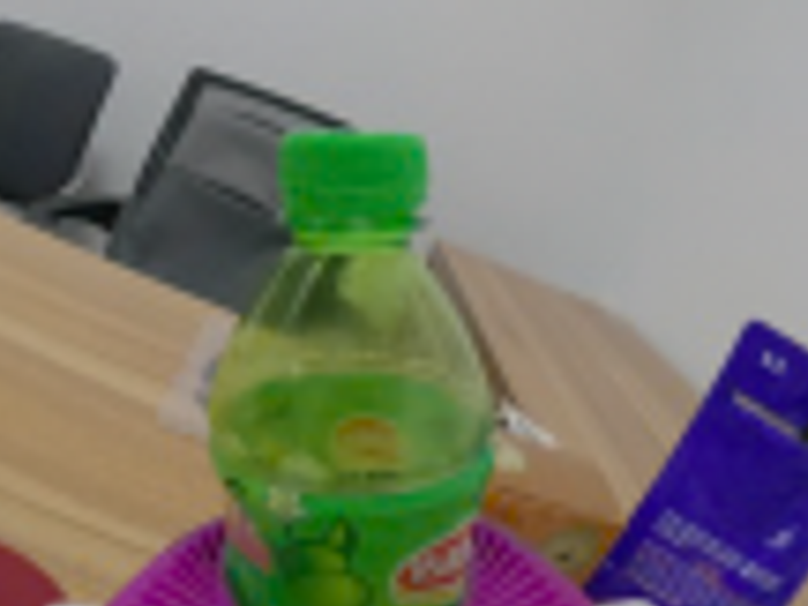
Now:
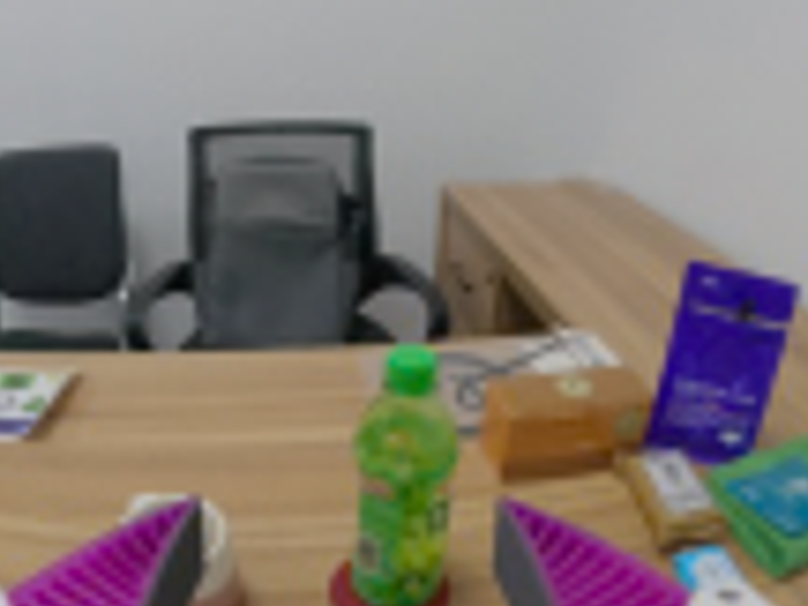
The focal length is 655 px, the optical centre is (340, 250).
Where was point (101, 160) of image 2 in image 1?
[94, 68]
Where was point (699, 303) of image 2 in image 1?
[745, 394]
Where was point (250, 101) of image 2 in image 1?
[275, 79]
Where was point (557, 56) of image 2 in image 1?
[613, 168]
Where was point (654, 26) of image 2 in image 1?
[734, 153]
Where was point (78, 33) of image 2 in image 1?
out of view
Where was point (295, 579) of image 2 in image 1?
out of view
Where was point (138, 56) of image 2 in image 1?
out of view
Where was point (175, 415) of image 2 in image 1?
out of view
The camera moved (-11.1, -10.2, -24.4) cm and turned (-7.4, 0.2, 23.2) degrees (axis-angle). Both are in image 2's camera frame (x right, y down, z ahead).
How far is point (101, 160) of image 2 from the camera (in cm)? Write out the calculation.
Same point in image 1: (94, 68)
Lens distortion: too large to triangulate
Depth by eye ≈ 151.7 cm
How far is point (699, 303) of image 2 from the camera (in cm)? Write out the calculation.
Same point in image 1: (745, 394)
Lens distortion: too large to triangulate
Depth by eye ≈ 54.5 cm
